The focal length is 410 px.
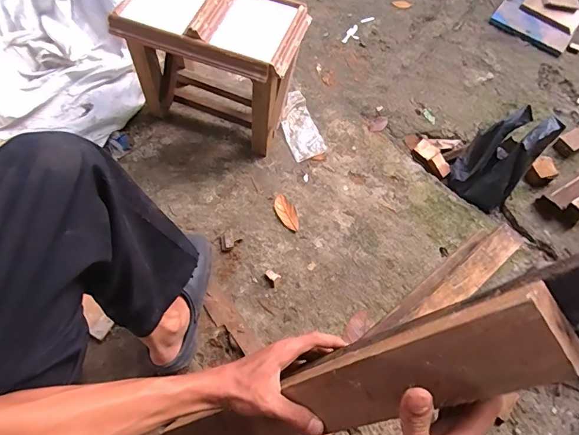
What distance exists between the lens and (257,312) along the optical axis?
88.0 centimetres

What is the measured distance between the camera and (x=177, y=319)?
74.2 centimetres

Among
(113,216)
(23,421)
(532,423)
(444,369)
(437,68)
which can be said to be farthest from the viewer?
(437,68)

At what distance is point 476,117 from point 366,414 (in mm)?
1031

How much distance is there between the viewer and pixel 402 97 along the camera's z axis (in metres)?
1.19

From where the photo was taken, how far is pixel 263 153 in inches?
41.52

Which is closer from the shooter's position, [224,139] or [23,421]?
[23,421]

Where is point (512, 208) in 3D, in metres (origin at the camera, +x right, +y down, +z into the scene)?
(0.568, -0.023, 1.039)

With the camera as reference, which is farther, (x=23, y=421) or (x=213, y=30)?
(x=213, y=30)

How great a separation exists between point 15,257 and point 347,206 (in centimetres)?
73.5

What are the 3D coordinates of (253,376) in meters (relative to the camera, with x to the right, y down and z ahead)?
(-0.040, 0.174, 0.448)

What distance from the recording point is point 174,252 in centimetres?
68.4

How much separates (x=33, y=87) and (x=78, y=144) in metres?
0.79

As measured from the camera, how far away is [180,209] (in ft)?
3.20

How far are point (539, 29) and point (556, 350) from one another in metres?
1.39

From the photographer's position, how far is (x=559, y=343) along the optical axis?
0.878ft

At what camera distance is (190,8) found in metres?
0.94

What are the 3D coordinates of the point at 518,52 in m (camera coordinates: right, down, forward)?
(0.733, -0.529, 1.297)

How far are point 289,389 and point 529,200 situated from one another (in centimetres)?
89.9

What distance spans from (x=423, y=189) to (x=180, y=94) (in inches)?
27.06

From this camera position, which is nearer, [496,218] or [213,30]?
[213,30]

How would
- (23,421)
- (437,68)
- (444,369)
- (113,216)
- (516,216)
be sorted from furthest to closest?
(437,68), (516,216), (113,216), (23,421), (444,369)

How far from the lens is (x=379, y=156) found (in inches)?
42.48
